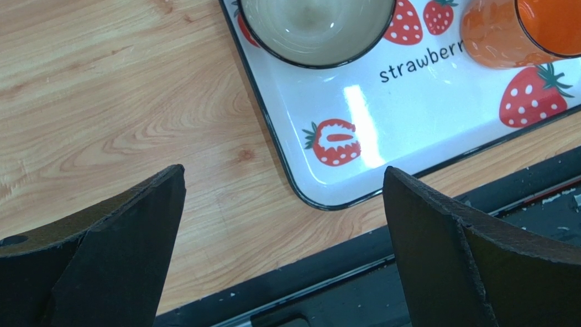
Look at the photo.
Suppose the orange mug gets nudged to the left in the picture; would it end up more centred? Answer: yes
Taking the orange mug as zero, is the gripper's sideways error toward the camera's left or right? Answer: left
